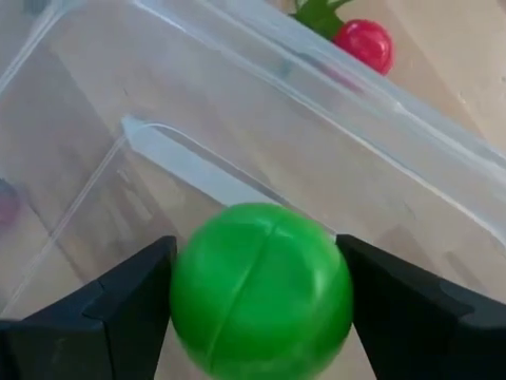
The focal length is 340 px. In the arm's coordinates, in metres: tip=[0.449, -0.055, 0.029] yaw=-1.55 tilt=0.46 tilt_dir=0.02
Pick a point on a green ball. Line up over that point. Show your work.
Green ball: pixel (260, 290)
Going straight down, the gripper lands at: (258, 250)
Error right in the picture ≈ -0.003 m
Error up in the picture ≈ -0.006 m
Picture right, in the arm's axes = (cos(yaw), sin(yaw)) = (cos(-1.55), sin(-1.55)) = (0.021, -1.000)
Picture up, in the arm's axes = (-sin(yaw), cos(yaw)) = (1.000, 0.021)
Move = error right * picture right + error up * picture up = -0.003 * (0.021, -1.000) + (-0.006) * (1.000, 0.021) = (-0.006, 0.003) m
New position = tip + move = (0.449, -0.055) + (-0.006, 0.003) = (0.443, -0.052) m
Length of the move = sqrt((-0.006)^2 + 0.003^2) = 0.007 m
Already lined up (within 0.02 m)? 0.007 < 0.02, so yes
